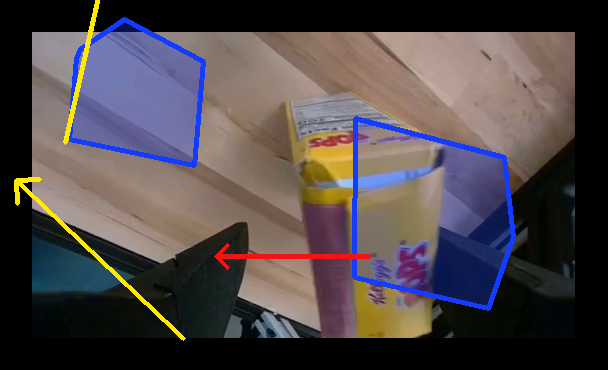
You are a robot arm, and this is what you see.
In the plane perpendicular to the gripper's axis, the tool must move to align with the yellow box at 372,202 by 0.6 centimeters right and 2.7 centimeters up.
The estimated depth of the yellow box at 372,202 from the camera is 7.0 centimeters.
